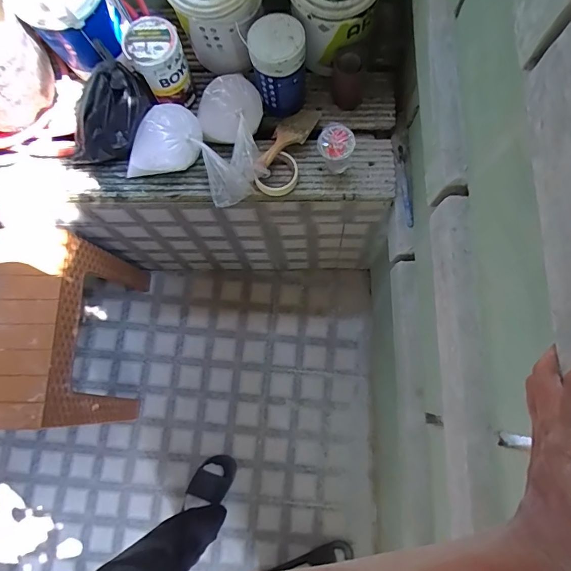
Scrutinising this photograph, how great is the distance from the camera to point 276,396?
1.28 meters

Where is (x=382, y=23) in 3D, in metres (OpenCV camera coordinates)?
(0.211, -0.564, 0.879)

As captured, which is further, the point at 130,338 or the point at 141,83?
the point at 130,338

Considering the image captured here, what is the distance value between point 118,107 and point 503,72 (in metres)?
0.67

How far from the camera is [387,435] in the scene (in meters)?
1.20

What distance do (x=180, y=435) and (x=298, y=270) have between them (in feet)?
2.13

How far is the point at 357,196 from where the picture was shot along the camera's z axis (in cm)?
85.5

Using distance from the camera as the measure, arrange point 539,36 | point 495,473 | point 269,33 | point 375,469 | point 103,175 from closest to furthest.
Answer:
point 539,36 → point 495,473 → point 269,33 → point 103,175 → point 375,469

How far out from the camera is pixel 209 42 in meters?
0.82

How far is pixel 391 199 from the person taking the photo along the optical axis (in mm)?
863

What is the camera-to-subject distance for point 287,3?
784mm

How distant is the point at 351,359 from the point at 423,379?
549 millimetres

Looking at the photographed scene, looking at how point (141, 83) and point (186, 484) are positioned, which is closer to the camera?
point (141, 83)

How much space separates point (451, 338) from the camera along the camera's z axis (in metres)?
0.53

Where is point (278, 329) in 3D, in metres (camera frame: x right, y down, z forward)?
(-0.022, 0.155, 1.361)

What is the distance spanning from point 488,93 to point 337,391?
966 millimetres

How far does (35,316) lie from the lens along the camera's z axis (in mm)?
895

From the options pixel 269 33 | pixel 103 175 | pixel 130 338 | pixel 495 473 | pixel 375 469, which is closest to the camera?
pixel 495 473

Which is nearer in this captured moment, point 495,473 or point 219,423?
point 495,473

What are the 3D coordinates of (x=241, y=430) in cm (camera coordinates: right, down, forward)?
(-13.6, 46.4, 125.9)

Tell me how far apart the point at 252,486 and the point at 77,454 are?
1.800ft

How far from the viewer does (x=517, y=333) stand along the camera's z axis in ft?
1.49

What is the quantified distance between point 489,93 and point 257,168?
41.9 centimetres
